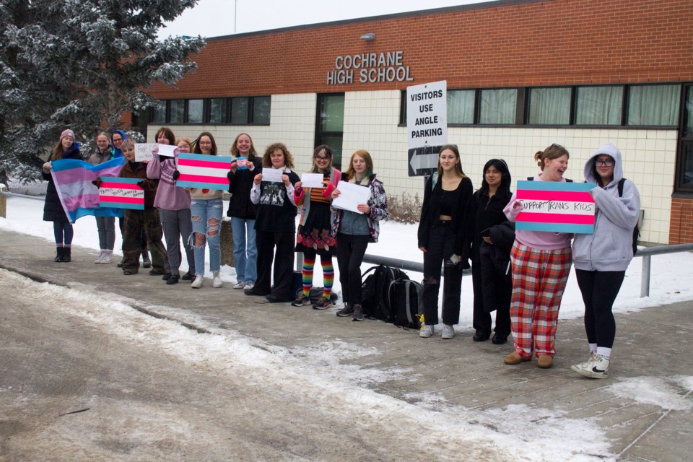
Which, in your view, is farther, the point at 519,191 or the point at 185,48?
the point at 185,48

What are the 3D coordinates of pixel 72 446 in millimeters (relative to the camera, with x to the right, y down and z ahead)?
(-1647, 1295, 4484)

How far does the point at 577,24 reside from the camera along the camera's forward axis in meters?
17.1

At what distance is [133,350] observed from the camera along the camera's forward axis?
265 inches

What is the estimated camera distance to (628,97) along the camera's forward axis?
1642 centimetres

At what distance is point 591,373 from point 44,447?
165 inches

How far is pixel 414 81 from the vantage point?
20203 mm

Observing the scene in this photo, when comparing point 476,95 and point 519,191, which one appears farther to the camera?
point 476,95

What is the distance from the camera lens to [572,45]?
17172 millimetres

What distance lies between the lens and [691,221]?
15.4 meters

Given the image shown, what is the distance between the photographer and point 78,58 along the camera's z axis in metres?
22.0

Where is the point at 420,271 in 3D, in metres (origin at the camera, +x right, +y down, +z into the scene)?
(0.81, 0.44, 8.14)

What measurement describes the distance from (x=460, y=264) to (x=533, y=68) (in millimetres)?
11762

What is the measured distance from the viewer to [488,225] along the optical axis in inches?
281

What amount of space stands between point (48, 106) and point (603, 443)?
2273cm

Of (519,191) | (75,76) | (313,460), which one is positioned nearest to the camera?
(313,460)

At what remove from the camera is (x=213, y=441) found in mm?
4637

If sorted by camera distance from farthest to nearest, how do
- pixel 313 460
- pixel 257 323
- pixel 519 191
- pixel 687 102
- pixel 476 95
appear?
pixel 476 95, pixel 687 102, pixel 257 323, pixel 519 191, pixel 313 460

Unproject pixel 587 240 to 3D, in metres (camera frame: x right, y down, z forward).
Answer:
(2.01, 0.08, 6.20)

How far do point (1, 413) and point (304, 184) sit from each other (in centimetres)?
435

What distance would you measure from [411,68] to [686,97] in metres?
7.28

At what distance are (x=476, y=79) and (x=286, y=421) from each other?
1527 centimetres

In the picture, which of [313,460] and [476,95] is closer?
[313,460]
